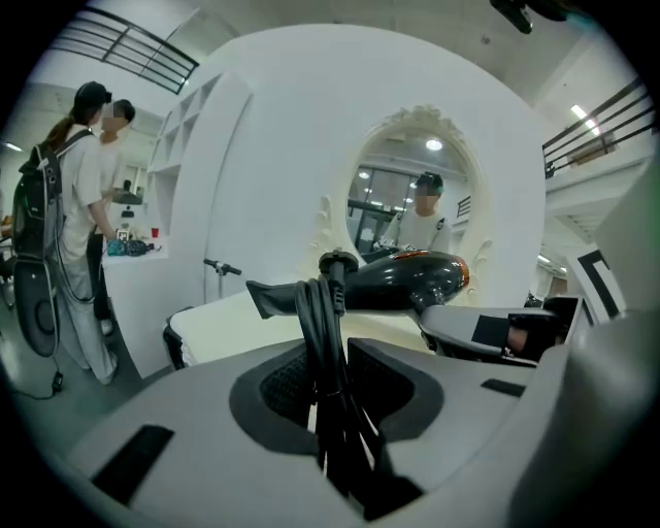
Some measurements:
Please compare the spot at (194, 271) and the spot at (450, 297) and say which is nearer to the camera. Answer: Looking at the spot at (194, 271) and the spot at (450, 297), what sits nearer the lens is the spot at (450, 297).
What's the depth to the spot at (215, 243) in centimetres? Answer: In camera coordinates, the spot at (215, 243) has a depth of 80.1cm.
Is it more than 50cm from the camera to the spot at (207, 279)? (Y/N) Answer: Y
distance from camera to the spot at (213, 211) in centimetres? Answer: The spot at (213, 211) sits 78.8cm from the camera.
